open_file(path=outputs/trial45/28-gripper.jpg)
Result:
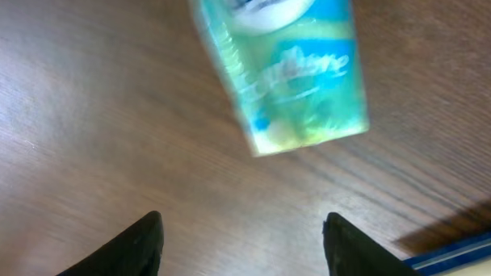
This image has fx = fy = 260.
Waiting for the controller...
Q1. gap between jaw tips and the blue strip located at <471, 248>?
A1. approx 6.3 inches

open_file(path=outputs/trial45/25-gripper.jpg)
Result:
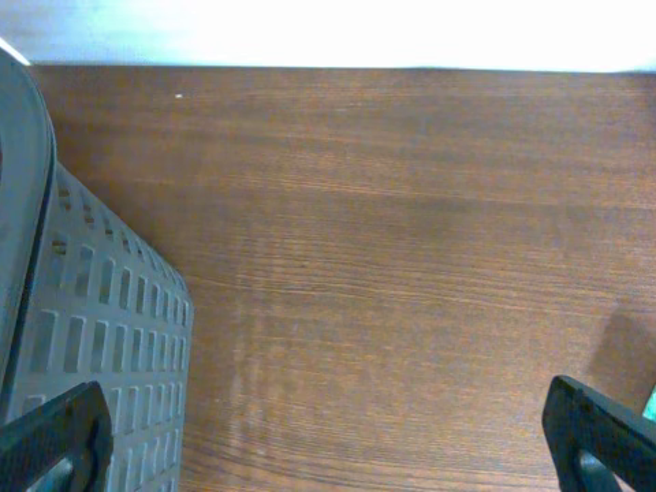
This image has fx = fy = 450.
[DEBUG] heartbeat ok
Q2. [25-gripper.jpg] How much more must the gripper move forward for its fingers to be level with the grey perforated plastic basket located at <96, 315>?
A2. Approx. 5.1 inches.

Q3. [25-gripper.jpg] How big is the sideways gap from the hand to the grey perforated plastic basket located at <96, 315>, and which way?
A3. For the grey perforated plastic basket located at <96, 315>: 5.0 inches to the left.

